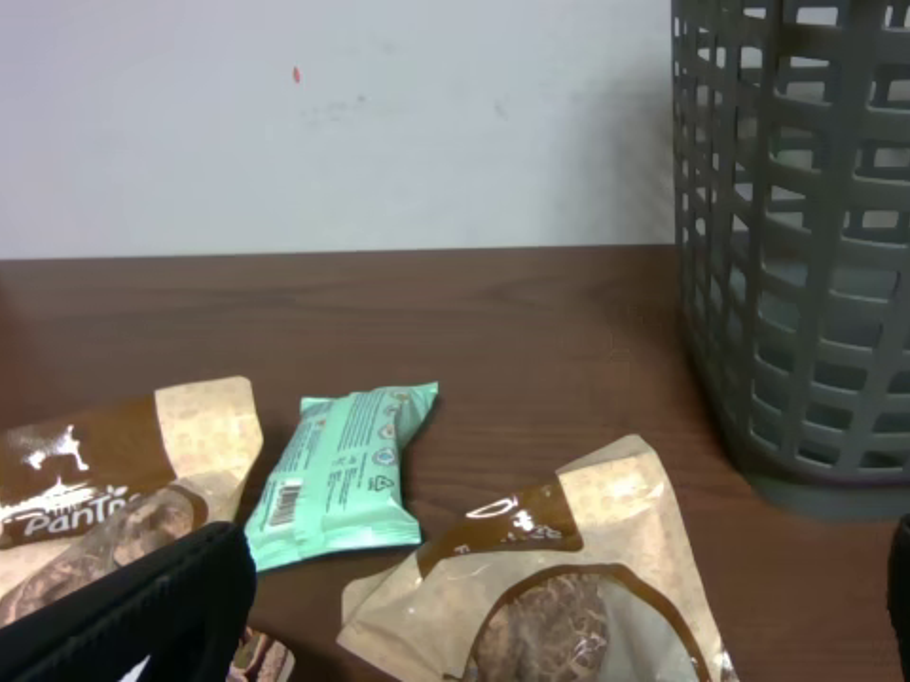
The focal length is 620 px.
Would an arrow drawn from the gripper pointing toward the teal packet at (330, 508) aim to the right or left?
Left
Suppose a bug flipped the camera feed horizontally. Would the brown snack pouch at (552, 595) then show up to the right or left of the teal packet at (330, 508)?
Left
